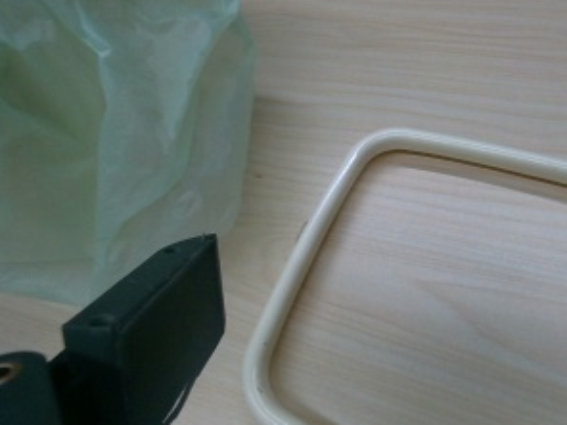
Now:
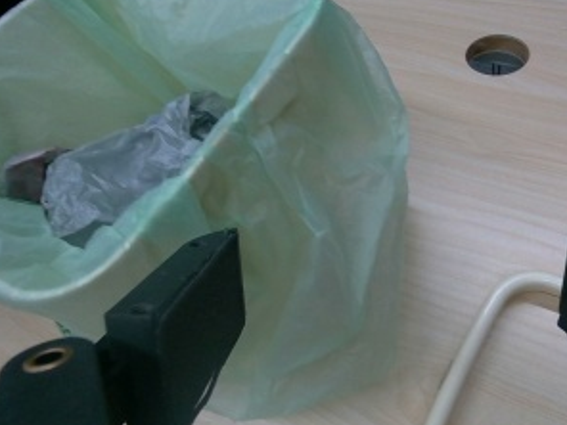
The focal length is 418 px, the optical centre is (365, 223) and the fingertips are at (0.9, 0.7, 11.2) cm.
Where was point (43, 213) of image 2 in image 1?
out of view
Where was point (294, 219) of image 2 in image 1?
[78, 45]
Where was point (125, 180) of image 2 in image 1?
out of view
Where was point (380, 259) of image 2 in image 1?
[204, 107]
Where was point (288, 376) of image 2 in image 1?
[122, 238]
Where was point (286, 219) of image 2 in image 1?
[71, 48]
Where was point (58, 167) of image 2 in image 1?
out of view
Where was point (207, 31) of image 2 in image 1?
out of view
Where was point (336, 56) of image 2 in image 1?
out of view
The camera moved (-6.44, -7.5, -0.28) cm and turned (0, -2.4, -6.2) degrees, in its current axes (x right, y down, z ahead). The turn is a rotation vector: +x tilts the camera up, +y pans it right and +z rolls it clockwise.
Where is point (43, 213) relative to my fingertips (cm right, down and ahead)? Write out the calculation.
Same point in image 1: out of view, so can't triangulate
Estimated depth ≈ 16.9 cm
Right of the camera ≈ -13.2 cm
Down from the camera ≈ -0.4 cm
Offset = (right, down, depth) − fingertips = (-13.2, -0.4, 16.9) − (0.9, 0.7, 11.2) = (-14.1, -1.1, 5.7) cm
If I closed now, would that point be between the fingertips? no
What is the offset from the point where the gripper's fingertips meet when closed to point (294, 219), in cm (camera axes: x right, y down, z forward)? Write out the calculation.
Same point in image 1: (78, 45)
Lens distortion: small
Without the rotation = (78, 45) rotated by (0, 2.4, 6.2) degrees = (123, 21)
Disparity in y = 21 − 219 = -198 px
Pixels from centre = 21 − 223 = -202 px
Depth = (focal length × move down − pixels from centre × move ahead) ÷ disparity = (418 × (-7.5) − (-202) × (-0.28)) ÷ (-198) = (-3135 − 56.56) ÷ (-198) = -3191.56 ÷ (-198) = 16.1 cm
Right of the camera = (x − centre x) × depth ÷ focal length = (294 − 365) × 16.1 ÷ 418 = -2.7 cm
Down from the camera = (y − centre y) × depth ÷ focal length = (219 − 223) × 16.1 ÷ 418 = -0.2 cm
Offset = (right, down, depth) − fingertips = (-2.7, -0.2, 16.1) − (0.9, 0.7, 11.2) = (-3.6, -0.9, 4.9) cm
If I closed now, would that point be between the fingertips? no
